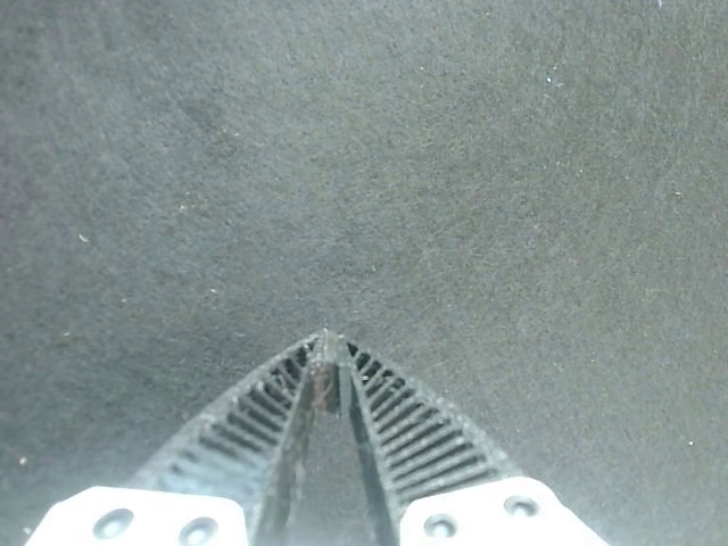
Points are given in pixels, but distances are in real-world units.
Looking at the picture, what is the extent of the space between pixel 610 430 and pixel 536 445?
2.9 cm

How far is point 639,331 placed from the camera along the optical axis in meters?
0.184

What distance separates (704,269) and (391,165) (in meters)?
0.128

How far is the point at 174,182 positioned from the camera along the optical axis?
0.149 metres

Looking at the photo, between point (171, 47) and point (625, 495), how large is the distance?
0.204 m

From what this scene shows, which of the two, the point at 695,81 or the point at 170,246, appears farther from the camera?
the point at 695,81

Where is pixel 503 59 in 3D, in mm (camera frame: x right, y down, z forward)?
(53, -75, 188)

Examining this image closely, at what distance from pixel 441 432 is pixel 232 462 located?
0.037m

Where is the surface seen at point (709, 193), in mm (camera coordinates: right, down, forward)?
(138, -28, 203)

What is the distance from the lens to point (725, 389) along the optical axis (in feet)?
0.626

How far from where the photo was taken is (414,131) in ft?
0.568

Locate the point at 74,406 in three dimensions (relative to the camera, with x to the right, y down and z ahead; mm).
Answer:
(-72, 36, 132)

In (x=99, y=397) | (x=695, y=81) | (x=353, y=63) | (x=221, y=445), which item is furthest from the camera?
(x=695, y=81)

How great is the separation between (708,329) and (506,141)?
0.339ft

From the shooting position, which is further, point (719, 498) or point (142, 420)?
point (719, 498)

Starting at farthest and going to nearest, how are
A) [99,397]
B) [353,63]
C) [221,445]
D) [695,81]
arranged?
1. [695,81]
2. [353,63]
3. [99,397]
4. [221,445]

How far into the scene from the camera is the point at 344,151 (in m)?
0.165

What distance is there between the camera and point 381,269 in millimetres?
161

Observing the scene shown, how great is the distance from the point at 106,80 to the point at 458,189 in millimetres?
113

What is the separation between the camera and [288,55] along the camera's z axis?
0.546 ft

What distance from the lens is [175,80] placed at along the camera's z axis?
155 mm

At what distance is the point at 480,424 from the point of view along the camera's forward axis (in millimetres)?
162
